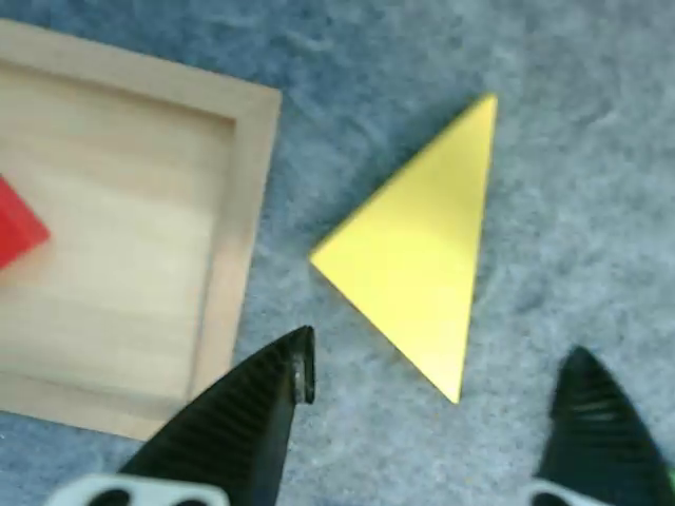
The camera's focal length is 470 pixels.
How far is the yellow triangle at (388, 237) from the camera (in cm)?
13.8
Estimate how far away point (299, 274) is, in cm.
15.1
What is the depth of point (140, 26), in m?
0.128
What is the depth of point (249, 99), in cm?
12.7
